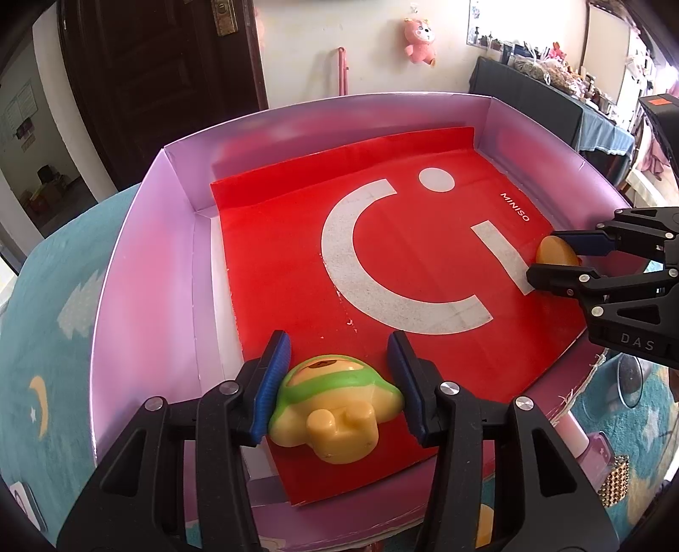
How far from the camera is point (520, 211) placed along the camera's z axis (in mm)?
178

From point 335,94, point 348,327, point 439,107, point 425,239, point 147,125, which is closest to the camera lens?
point 348,327

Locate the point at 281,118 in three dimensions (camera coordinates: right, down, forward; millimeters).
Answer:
(-39, -109, 162)

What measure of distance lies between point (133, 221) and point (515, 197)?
0.278 m

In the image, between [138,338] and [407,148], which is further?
[407,148]

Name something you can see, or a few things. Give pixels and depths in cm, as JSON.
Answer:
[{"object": "red sheet", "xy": [424, 263], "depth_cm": 15.4}, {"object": "shallow pink box", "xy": [140, 276], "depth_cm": 9.7}]

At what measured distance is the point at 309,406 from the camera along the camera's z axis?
0.073 metres

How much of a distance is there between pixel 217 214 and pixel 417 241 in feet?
0.497

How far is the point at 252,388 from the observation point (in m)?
0.075

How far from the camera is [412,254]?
158 mm

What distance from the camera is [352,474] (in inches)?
3.41

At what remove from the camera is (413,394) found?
0.245 feet

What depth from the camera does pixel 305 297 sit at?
144mm

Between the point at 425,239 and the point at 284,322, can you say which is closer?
the point at 284,322

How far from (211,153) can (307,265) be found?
111 millimetres

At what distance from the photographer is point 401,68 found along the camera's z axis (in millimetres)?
904

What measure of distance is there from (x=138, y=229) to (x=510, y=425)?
0.173 m

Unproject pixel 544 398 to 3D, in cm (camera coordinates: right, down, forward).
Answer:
(11.4, 7.0, 9.7)
